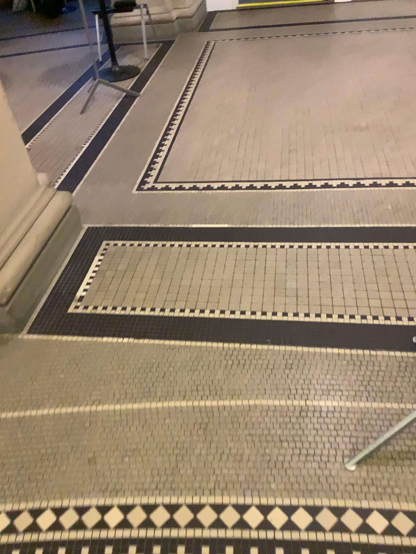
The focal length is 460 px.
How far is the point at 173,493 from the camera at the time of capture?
1.25 metres

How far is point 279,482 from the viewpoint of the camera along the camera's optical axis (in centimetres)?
125

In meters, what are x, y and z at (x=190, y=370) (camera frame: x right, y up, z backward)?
(-0.06, -0.34, -1.58)

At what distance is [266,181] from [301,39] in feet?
9.54

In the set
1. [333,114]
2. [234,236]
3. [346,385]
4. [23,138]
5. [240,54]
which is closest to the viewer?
[346,385]

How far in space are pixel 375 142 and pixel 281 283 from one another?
1.37 meters

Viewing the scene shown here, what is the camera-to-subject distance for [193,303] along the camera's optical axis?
183 cm

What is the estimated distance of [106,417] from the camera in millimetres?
1459

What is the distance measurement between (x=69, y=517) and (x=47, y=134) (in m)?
2.79

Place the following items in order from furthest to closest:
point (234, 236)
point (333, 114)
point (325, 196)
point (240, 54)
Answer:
point (240, 54), point (333, 114), point (325, 196), point (234, 236)

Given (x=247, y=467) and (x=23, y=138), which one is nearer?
(x=247, y=467)

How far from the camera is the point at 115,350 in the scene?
168cm

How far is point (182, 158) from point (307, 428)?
1904mm

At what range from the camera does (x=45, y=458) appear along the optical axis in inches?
54.2

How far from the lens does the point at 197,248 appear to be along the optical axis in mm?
2102

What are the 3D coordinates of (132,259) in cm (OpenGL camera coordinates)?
(-34, 5, -209)

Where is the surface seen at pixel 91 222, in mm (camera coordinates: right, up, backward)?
(-597, 248, -2359)

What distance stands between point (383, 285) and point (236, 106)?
2.10 metres

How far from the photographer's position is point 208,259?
203cm

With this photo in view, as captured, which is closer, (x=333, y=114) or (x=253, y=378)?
(x=253, y=378)

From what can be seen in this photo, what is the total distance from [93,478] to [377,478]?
0.79 metres

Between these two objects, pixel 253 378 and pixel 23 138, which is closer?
pixel 253 378

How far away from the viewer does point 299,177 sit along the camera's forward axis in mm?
2502
